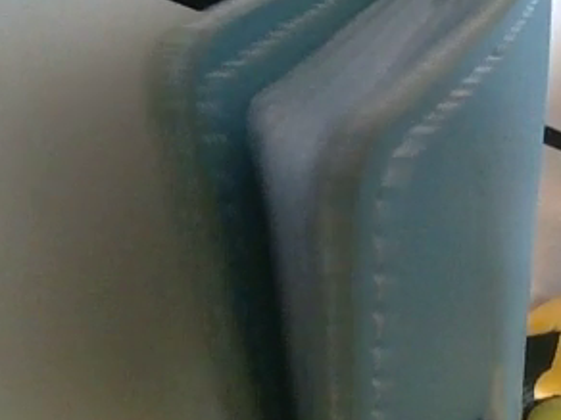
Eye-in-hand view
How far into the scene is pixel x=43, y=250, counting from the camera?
7.9 centimeters.
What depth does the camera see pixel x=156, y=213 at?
8.8 centimeters.
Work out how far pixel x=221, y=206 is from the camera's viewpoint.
7.0 centimeters.
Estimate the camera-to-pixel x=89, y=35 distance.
7.7 centimeters.
